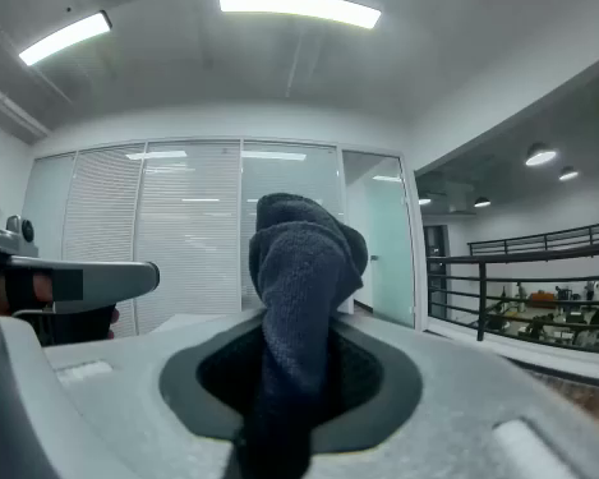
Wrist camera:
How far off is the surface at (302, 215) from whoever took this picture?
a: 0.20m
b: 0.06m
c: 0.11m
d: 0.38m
c: 0.11m
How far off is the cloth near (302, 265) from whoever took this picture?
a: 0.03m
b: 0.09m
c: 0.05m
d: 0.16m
b: 0.09m
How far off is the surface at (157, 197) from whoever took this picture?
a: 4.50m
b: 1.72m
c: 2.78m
b: 1.72m
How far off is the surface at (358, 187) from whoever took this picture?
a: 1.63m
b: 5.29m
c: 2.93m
c: 2.93m
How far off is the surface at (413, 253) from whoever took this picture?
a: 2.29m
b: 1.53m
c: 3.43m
a: 2.29m
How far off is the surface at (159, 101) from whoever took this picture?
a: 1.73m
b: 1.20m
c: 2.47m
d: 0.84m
a: 1.73m
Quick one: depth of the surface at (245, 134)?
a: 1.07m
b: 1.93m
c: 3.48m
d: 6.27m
b: 1.93m
